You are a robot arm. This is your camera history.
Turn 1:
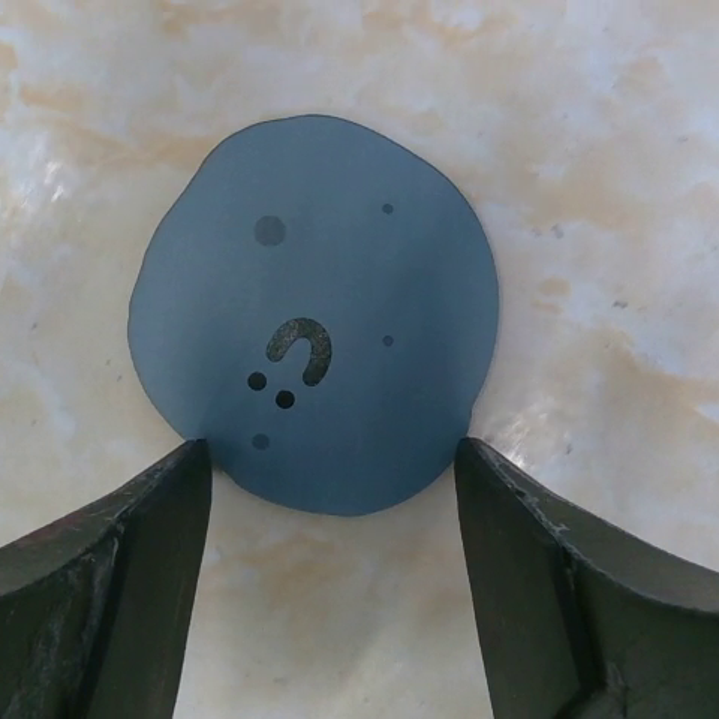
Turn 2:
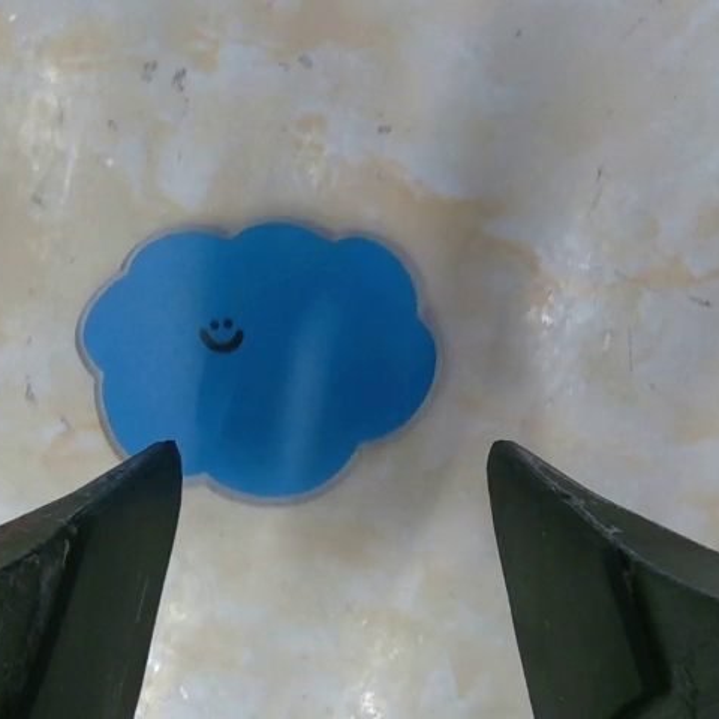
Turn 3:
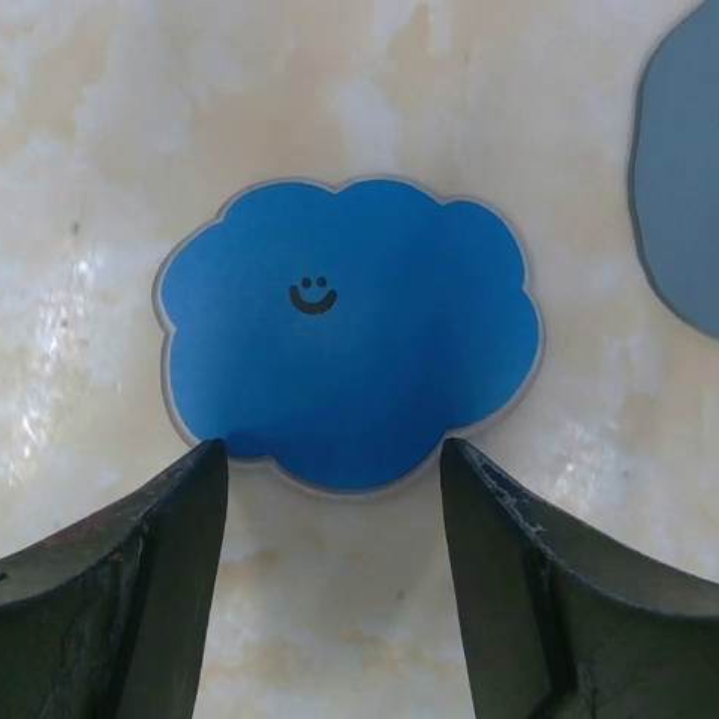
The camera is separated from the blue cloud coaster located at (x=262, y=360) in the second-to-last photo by 16 cm.
